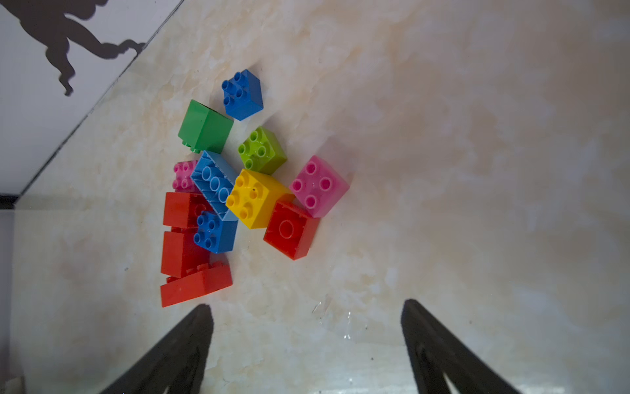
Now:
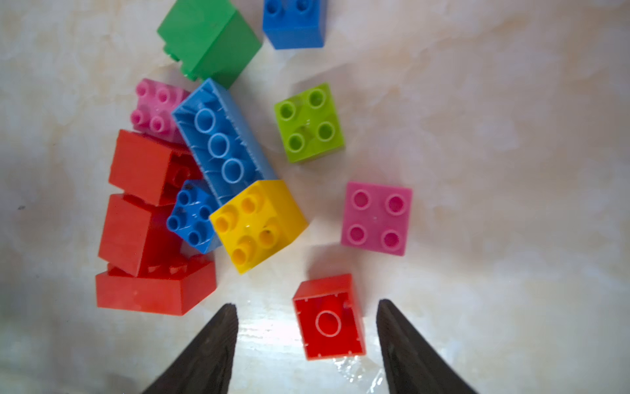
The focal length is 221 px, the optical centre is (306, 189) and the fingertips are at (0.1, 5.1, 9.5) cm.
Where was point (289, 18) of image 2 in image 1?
[236, 102]
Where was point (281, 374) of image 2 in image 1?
[282, 341]
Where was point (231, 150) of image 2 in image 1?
[222, 184]
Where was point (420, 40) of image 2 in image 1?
[311, 82]
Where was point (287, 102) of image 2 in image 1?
[242, 144]
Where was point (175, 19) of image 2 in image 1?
[184, 126]
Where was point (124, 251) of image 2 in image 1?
[173, 263]
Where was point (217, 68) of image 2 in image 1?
[210, 143]
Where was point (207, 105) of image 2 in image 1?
[208, 165]
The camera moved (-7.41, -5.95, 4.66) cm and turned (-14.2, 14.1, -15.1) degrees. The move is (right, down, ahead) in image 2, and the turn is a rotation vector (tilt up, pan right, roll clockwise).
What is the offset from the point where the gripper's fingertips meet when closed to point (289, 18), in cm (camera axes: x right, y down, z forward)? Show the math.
Match in image 1: (236, 102)
Lens distortion: small
With the camera's turn undone = (236, 102) rotated by (14.2, -14.1, 15.1) degrees = (194, -15)
Parallax in x = 194 - 289 = -95 px
Pixels from centre = 194 - 306 = -112 px
Depth = (focal length * move right - pixels from centre * move ahead) / parallax = (221 * (-7.41) - (-112) * 4.66) / (-95) = (-1637.61 - (-521.92)) / (-95) = -1115.69 / (-95) = 11.7 cm
Right of the camera ≈ -0.9 cm
Down from the camera ≈ -8.4 cm
Offset = (right, down, depth) - fingertips = (-0.9, -8.4, 11.7) - (0.1, 5.1, 9.5) = (-1.0, -13.5, 2.2) cm
Would closing now pinch that exact spot? no
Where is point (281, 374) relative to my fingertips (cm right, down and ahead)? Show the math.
Match in image 1: (282, 341)
Lens distortion: small
With the camera's turn undone = (282, 341) rotated by (14.2, -14.1, 15.1) degrees = (200, 262)
Parallax in y = 262 - 374 = -112 px
Pixels from centre = 262 - 189 = 73 px
Depth = (focal length * move down - pixels from centre * move ahead) / parallax = (221 * (-5.95) - 73 * 4.66) / (-112) = (-1314.95 - 340.18) / (-112) = -1655.13 / (-112) = 14.8 cm
Right of the camera ≈ -1.7 cm
Down from the camera ≈ 11.6 cm
Offset = (right, down, depth) - fingertips = (-1.7, 11.6, 14.8) - (0.1, 5.1, 9.5) = (-1.8, 6.5, 5.3) cm
Would closing now pinch that exact spot? no
